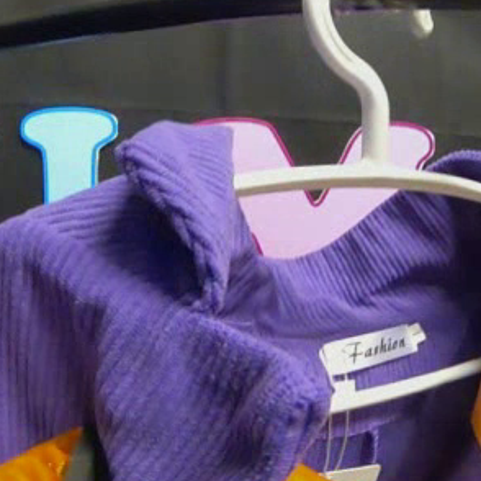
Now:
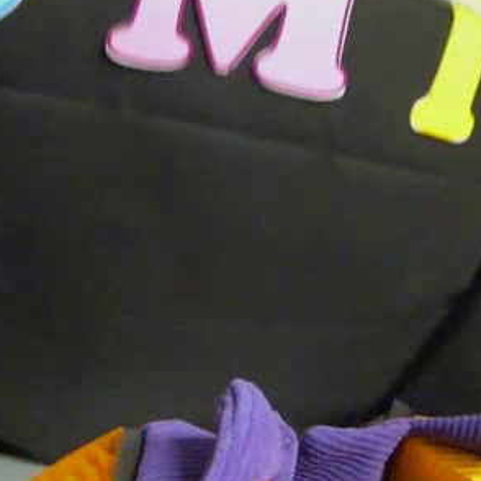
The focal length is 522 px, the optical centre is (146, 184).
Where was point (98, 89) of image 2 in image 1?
hidden
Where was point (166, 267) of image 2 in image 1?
out of view
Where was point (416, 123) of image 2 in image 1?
out of view
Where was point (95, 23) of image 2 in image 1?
hidden
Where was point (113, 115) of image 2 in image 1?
hidden
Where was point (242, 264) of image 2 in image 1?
hidden
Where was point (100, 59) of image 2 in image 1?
hidden
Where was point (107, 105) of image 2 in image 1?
hidden
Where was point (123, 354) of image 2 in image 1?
out of view
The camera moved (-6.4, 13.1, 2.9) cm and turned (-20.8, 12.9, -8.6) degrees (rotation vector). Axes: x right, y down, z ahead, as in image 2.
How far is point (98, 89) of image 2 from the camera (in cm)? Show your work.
Match in image 1: hidden, so can't triangulate
Estimated depth: about 67.6 cm
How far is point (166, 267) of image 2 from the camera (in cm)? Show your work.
Match in image 1: out of view, so can't triangulate
Estimated depth: about 79.0 cm
